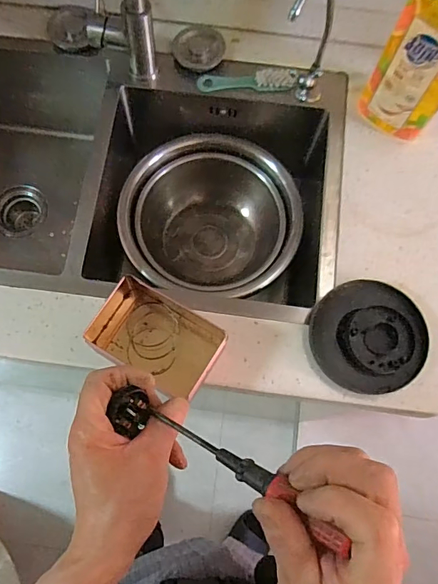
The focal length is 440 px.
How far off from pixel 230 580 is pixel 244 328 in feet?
1.009

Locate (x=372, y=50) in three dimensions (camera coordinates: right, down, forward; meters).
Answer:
(0.239, -0.376, 0.748)

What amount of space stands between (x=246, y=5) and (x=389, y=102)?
275 millimetres

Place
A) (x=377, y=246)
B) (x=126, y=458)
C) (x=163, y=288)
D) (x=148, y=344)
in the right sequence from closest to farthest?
(x=126, y=458) < (x=148, y=344) < (x=377, y=246) < (x=163, y=288)

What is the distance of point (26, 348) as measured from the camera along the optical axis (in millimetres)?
581

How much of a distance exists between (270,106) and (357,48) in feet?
0.539

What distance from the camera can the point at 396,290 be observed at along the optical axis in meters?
0.608

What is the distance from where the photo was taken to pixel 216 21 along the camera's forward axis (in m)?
0.750

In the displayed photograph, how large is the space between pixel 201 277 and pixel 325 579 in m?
0.637

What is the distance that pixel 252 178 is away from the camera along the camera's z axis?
0.779m

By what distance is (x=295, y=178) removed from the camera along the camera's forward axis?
0.776 m

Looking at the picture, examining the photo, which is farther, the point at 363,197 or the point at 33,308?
the point at 363,197

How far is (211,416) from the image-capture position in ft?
4.330

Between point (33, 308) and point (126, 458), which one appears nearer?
point (126, 458)

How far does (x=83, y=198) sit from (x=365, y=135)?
0.438 m

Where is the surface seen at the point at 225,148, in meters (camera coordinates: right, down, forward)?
(0.009, -0.235, 0.762)

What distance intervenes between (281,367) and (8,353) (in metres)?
0.370

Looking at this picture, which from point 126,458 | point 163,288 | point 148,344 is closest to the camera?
point 126,458

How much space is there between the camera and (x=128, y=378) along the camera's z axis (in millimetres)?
313

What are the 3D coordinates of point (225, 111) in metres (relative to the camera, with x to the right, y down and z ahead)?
(0.007, -0.294, 0.762)

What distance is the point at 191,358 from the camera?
0.583 metres

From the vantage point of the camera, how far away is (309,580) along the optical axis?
0.237 meters
